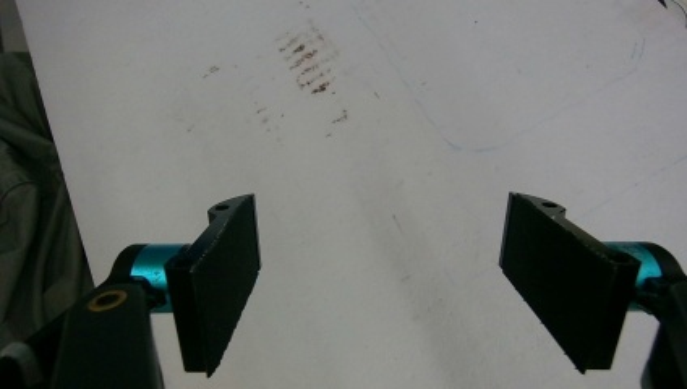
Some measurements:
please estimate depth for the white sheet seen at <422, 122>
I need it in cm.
27.8
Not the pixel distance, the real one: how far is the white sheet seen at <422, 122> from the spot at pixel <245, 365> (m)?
0.224
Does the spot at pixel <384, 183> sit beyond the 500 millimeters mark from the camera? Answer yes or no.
no
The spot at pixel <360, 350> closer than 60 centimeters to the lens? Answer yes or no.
yes
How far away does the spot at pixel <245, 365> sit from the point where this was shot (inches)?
9.9
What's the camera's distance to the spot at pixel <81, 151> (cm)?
31.7
